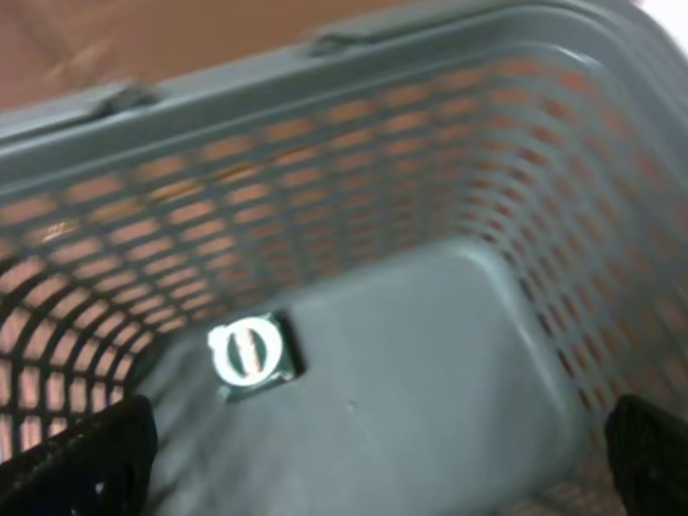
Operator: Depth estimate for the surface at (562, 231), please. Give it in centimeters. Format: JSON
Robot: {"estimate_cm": 32.2}
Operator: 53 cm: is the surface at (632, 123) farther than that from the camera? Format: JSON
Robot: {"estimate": false}
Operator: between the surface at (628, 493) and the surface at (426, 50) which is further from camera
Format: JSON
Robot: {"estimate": "surface at (426, 50)"}
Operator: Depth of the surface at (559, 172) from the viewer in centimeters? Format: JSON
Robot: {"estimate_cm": 30.6}
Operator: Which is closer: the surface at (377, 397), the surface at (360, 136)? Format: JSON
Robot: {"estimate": "surface at (360, 136)"}
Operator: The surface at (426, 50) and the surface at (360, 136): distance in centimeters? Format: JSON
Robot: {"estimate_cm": 6.7}
